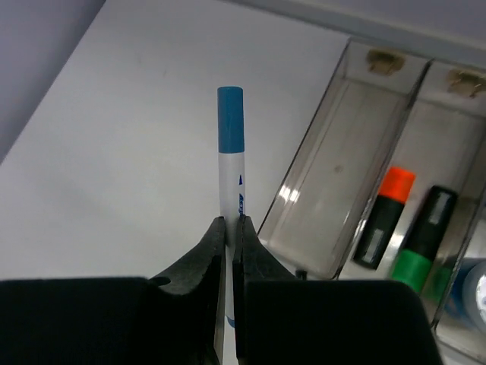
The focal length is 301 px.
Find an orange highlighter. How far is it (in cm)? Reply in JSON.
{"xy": [388, 213], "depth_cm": 29.4}
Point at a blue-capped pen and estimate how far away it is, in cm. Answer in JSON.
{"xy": [229, 160], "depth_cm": 14.2}
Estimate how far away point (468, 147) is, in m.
0.308
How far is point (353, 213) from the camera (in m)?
0.318
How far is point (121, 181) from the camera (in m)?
0.397
